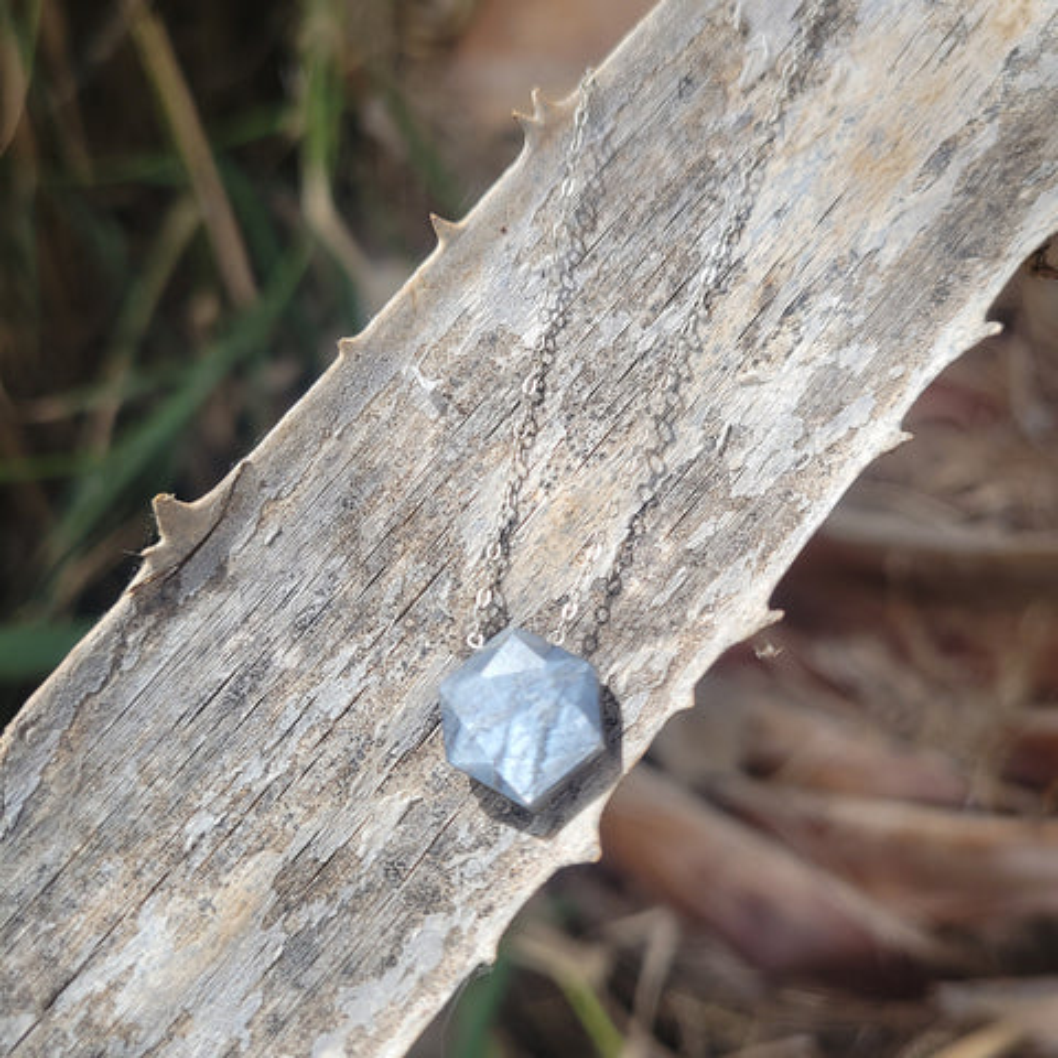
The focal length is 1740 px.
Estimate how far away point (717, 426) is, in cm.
13.9
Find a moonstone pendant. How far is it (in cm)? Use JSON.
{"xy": [521, 715], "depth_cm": 13.7}
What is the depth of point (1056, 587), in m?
0.200
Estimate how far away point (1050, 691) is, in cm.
20.1
